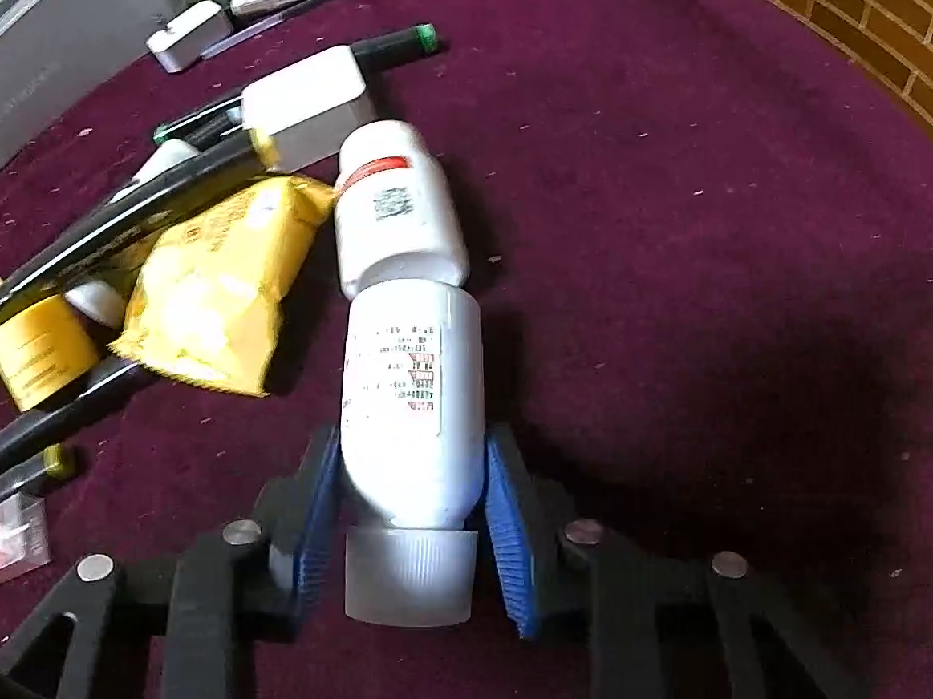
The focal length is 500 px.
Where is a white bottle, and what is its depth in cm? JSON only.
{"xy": [413, 425], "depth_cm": 10.5}
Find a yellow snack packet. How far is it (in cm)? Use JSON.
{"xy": [203, 316], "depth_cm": 14.5}
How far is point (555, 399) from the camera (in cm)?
12.9
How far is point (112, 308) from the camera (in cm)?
16.6
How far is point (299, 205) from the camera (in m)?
0.16
